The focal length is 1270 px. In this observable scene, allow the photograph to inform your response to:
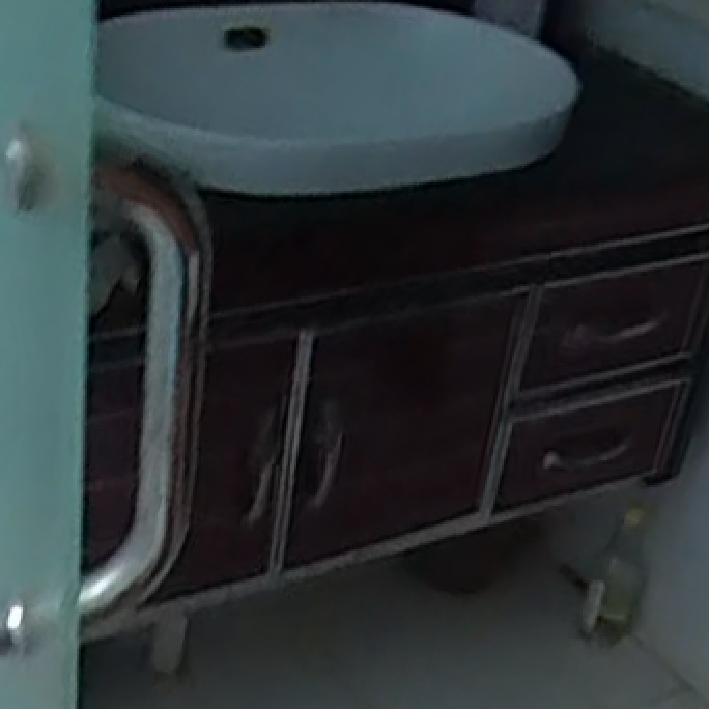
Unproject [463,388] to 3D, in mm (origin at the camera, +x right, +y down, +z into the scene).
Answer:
(119, 37, 1403)

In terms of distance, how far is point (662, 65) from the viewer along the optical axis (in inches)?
65.19

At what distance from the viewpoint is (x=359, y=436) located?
4.505ft

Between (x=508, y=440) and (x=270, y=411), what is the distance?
337mm

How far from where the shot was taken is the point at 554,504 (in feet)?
5.242

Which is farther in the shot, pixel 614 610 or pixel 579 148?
pixel 614 610

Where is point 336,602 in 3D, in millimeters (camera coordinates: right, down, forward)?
(-25, 344, 1777)

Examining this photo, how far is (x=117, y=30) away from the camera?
1449mm

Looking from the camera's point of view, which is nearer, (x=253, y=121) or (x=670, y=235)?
(x=670, y=235)

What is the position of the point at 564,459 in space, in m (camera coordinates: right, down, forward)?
(0.253, 0.126, 1.552)

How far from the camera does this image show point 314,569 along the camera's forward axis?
4.671 ft

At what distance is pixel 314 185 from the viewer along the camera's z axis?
1.191 metres

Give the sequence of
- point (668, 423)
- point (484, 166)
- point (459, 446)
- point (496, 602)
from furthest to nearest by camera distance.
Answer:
1. point (496, 602)
2. point (668, 423)
3. point (459, 446)
4. point (484, 166)

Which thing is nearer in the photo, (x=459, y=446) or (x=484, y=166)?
(x=484, y=166)

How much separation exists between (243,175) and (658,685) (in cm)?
109.3

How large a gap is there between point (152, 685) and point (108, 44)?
2.838ft

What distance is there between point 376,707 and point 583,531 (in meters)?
0.400

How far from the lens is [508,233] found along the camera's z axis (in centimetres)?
133.2

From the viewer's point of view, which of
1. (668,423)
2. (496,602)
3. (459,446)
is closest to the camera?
(459,446)

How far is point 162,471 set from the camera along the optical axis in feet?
1.758

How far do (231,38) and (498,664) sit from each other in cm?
97.2

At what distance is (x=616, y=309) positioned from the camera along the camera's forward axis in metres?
1.443

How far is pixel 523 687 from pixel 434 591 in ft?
0.600
